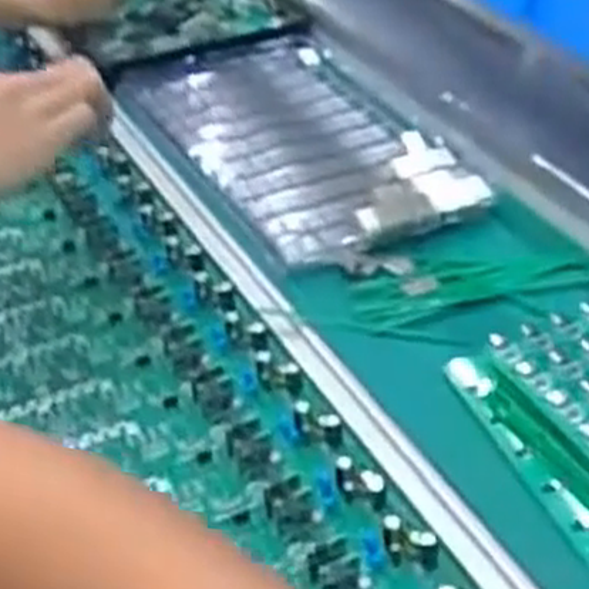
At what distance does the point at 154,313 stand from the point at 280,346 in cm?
8.5

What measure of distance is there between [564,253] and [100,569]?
0.455 metres

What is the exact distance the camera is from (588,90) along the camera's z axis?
930mm

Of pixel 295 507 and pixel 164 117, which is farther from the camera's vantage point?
pixel 164 117

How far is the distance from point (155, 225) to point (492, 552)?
0.358 m

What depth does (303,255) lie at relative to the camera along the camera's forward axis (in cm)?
73.9

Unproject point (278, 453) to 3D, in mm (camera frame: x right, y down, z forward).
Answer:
(-8, 83, 595)

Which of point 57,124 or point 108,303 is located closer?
point 57,124

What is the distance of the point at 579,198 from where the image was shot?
2.370 feet

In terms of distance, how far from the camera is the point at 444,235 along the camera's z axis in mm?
726

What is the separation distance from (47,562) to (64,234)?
0.491 meters

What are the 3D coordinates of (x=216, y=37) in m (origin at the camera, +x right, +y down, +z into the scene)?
(-0.070, -0.232, 1.031)

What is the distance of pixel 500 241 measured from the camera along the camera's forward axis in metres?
0.724

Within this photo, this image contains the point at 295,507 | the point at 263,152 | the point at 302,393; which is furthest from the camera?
the point at 263,152

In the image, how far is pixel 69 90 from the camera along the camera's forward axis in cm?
65.4

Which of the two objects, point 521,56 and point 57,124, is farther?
point 521,56

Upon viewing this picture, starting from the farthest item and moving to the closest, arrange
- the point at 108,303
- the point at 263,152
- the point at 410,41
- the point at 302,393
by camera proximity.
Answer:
1. the point at 410,41
2. the point at 263,152
3. the point at 108,303
4. the point at 302,393

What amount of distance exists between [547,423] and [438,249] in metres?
0.181

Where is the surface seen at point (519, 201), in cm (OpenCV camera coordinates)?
(15.1, -6.3, 75.5)

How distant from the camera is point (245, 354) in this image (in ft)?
2.145

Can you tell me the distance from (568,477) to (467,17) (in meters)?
0.668

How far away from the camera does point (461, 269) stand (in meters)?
0.710

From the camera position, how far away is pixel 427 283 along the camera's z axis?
0.701 m
